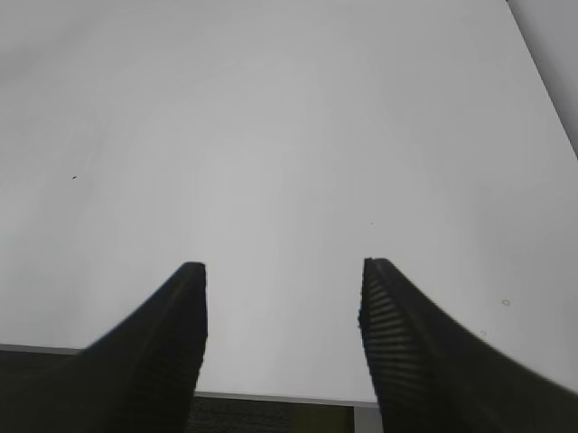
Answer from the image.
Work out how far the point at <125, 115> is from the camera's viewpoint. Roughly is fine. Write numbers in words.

Forty-nine centimetres

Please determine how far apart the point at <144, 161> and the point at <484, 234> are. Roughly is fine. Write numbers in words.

Thirty-four centimetres

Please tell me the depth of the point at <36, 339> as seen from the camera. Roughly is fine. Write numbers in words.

Thirty-four centimetres

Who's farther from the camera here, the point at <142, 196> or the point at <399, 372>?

The point at <142, 196>

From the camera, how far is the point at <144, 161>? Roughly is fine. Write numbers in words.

Forty-five centimetres

